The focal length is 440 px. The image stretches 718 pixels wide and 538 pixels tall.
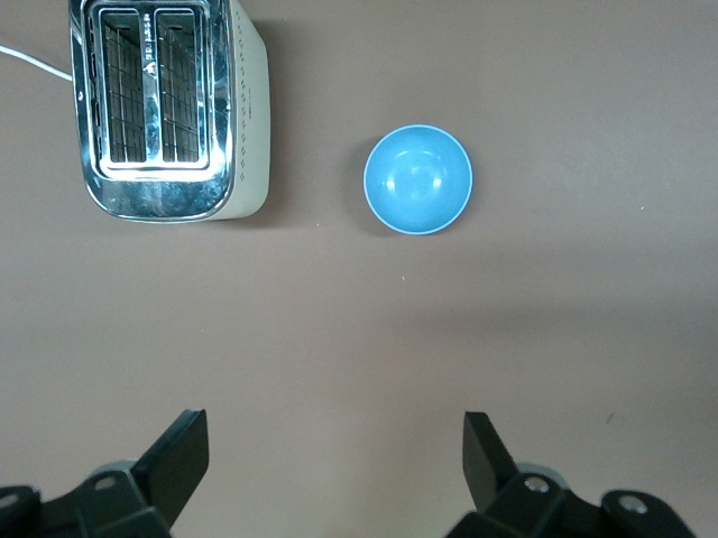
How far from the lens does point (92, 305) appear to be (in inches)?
24.51

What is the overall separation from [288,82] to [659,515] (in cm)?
59.6

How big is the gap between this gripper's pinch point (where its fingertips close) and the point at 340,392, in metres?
0.484

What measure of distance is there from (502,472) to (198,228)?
570 millimetres

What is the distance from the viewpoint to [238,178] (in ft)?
1.449

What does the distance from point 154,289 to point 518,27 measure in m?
0.611

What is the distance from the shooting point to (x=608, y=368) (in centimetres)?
62.3

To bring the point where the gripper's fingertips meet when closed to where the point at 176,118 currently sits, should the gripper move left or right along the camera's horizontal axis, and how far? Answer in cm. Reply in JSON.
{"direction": "left", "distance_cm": 18.1}

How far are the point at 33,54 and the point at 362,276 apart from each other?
530mm

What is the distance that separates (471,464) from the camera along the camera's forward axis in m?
0.139

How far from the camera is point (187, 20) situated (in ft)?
1.355

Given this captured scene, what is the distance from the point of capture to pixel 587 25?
1.839 ft

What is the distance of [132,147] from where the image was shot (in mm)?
445

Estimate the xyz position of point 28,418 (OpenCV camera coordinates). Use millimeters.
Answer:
(-502, 218, 648)

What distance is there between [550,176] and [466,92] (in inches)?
6.33

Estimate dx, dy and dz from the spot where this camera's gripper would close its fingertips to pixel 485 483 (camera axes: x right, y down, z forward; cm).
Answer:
(4.5, -0.3, -4.1)

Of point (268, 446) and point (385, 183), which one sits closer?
point (385, 183)

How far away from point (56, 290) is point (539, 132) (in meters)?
0.712

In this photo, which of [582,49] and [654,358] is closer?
[582,49]

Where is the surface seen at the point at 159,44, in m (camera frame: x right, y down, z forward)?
(-0.196, -0.222, 0.417)

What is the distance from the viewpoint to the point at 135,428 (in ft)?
2.125

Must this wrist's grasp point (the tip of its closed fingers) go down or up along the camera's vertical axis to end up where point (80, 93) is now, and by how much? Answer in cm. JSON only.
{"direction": "up", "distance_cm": 23.7}

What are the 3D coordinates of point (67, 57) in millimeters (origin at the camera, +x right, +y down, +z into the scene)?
(-392, -288, 574)

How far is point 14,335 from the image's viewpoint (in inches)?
24.81

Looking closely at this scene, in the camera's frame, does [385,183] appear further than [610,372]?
No
